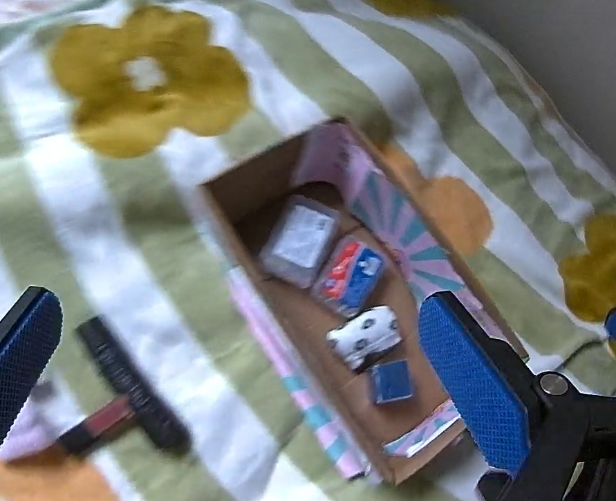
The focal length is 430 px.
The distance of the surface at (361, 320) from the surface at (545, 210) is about 34.1 centimetres.
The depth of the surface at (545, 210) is 55.3 centimetres.
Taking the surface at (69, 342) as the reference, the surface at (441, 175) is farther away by 17.4 centimetres.
